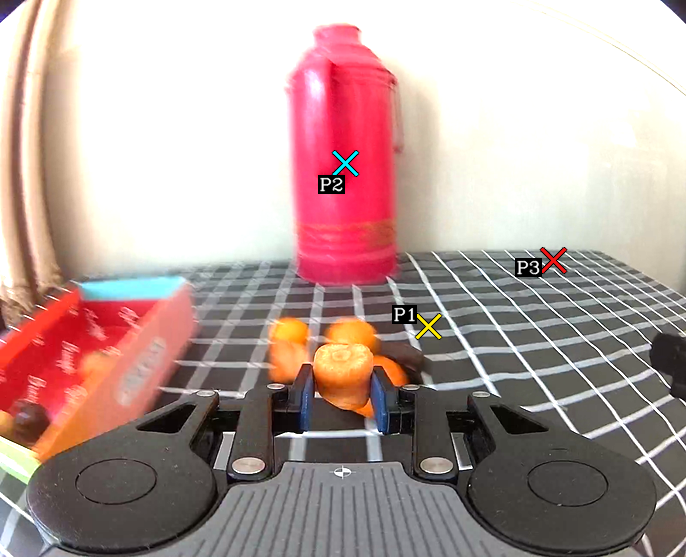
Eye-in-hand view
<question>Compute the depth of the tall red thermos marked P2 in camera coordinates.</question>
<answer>347 millimetres</answer>
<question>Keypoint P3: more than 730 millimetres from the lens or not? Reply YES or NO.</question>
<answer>NO</answer>
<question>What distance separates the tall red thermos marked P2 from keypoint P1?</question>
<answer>204 millimetres</answer>
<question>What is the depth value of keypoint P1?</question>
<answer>301 millimetres</answer>
